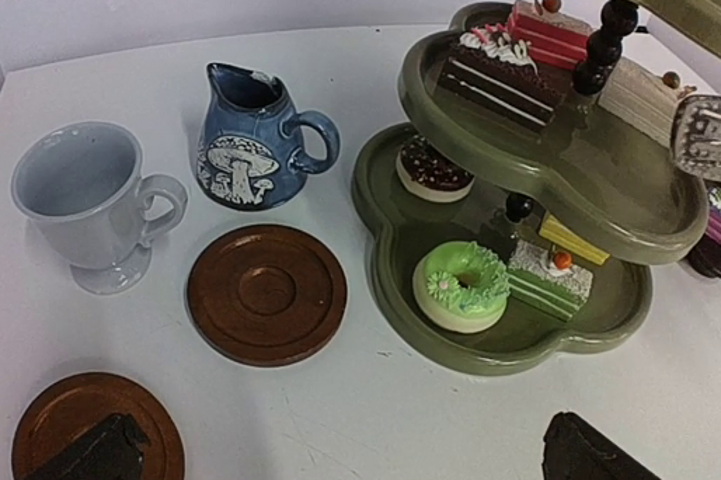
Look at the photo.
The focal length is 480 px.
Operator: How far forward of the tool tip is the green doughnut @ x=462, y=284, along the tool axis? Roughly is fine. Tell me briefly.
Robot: About 22 cm.
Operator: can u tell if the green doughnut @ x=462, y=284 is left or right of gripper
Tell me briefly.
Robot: Right for the green doughnut @ x=462, y=284.
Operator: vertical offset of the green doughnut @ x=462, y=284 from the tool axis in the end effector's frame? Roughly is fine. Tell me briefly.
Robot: Move 11 cm down.
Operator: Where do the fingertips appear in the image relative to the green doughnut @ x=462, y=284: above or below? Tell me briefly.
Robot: In the image, the fingertips are below the green doughnut @ x=462, y=284.
